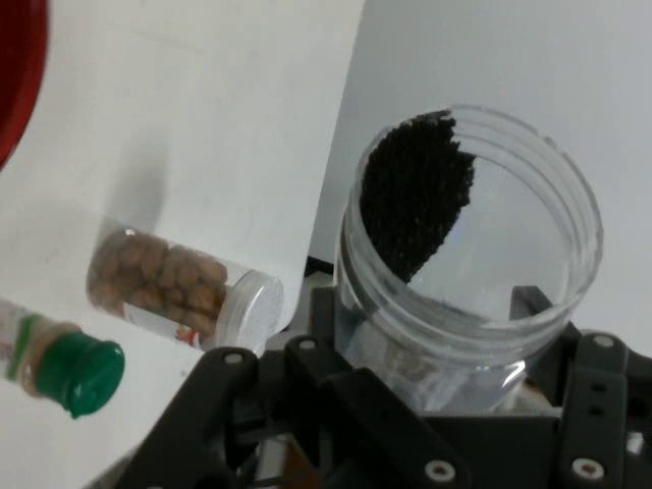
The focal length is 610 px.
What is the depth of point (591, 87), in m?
0.791
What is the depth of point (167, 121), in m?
0.450
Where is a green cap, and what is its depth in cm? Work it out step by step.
Location: (79, 372)
Edge pixels: (49, 346), (112, 394)
Apparent size = √((112 - 49)² + (394 - 346)²) = 79 px
Physical size ≈ 3.8 cm
Depth = focal length × physical size / apparent size = 610 × 3.8 / 79 = 29.3 cm
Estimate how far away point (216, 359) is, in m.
0.139
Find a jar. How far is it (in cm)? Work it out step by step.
Location: (170, 289)
Edge pixels: (91, 262), (276, 326)
Apparent size = √((276 - 91)² + (326 - 262)²) = 196 px
Physical size ≈ 13.3 cm
Depth = focal length × physical size / apparent size = 610 × 13.3 / 196 = 41.4 cm
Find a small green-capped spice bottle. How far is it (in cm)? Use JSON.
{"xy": [59, 364], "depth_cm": 28.2}
